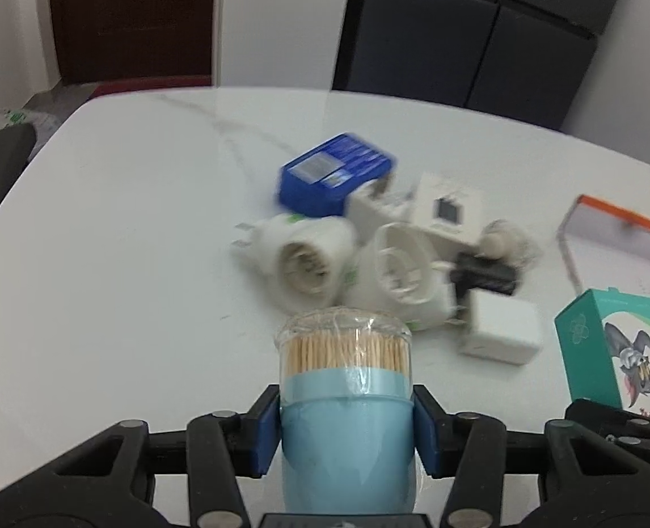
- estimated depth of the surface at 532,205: 15.5 inches.
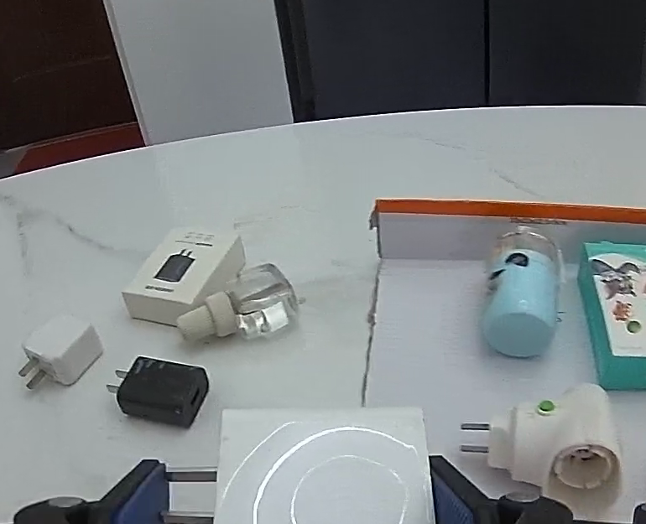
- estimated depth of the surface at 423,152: 21.7 inches.
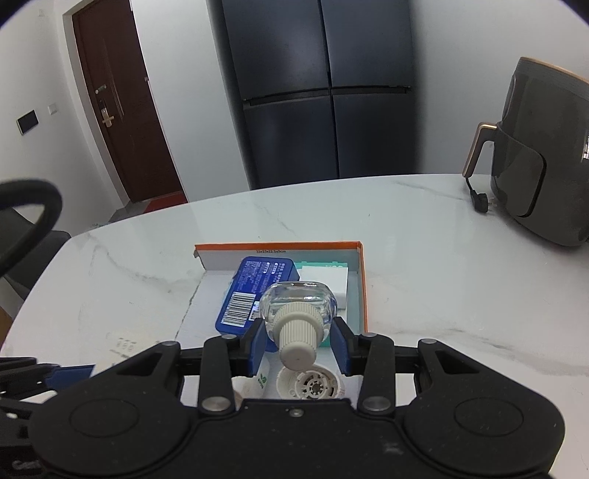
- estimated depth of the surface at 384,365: 3.0 inches.
